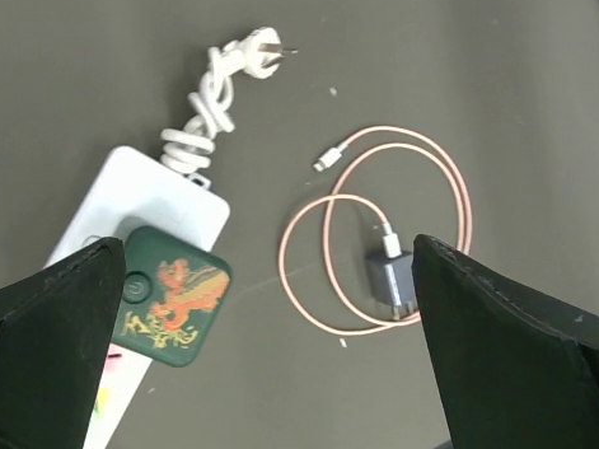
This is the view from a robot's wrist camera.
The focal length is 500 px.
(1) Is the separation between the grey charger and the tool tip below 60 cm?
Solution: yes
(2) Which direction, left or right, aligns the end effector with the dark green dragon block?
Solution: left
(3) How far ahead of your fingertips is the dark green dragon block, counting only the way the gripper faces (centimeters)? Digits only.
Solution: 3.0
